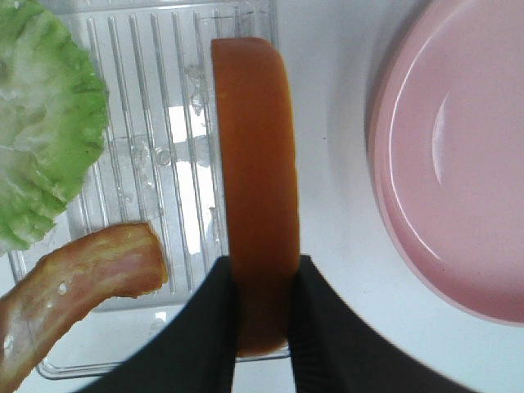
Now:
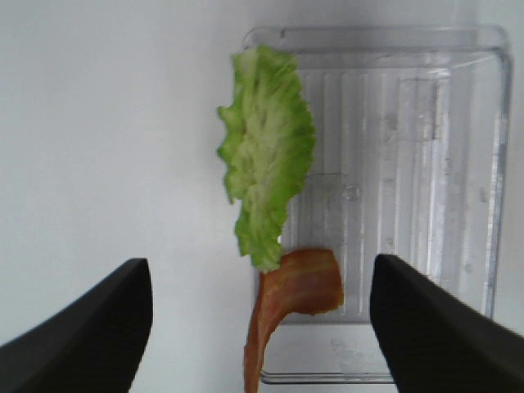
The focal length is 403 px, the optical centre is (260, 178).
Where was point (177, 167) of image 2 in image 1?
out of view
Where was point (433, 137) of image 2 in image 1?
hidden
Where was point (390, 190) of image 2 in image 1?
[206, 150]
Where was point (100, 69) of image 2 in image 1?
out of view
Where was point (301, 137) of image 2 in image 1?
[86, 93]
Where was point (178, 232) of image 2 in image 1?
out of view
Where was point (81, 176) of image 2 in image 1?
out of view
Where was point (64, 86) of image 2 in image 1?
out of view
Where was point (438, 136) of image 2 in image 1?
hidden
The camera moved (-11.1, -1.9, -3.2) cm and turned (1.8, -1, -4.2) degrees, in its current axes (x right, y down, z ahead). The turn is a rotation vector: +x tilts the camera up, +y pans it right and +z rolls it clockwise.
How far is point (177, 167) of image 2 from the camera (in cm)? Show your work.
In image 1: out of view, so can't triangulate
Estimated depth ≈ 25.9 cm
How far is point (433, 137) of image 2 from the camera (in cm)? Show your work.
In image 1: hidden, so can't triangulate
Estimated depth ≈ 25.8 cm
